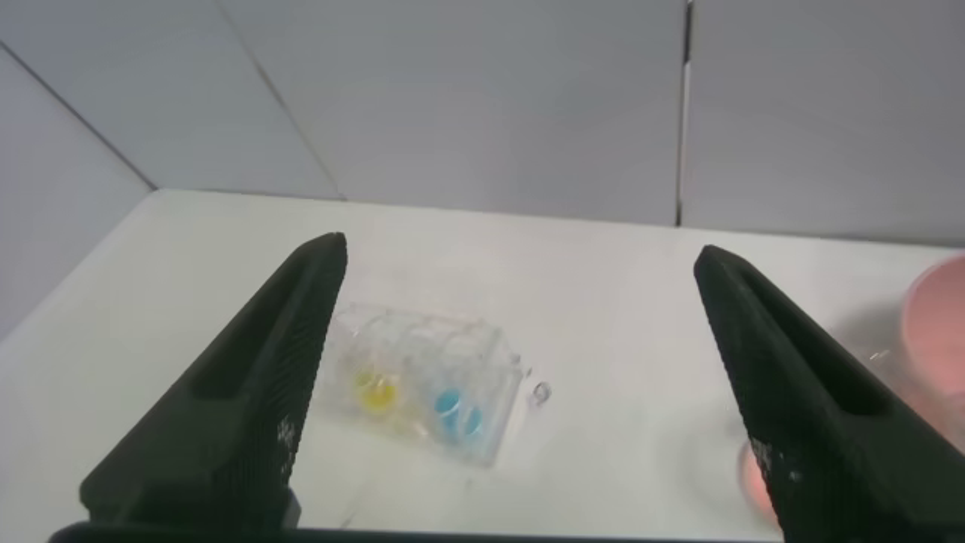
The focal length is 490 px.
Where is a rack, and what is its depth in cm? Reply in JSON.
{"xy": [469, 350], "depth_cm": 37.2}
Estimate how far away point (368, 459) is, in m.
0.40
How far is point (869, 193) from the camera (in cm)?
37.0
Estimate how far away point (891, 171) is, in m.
0.35
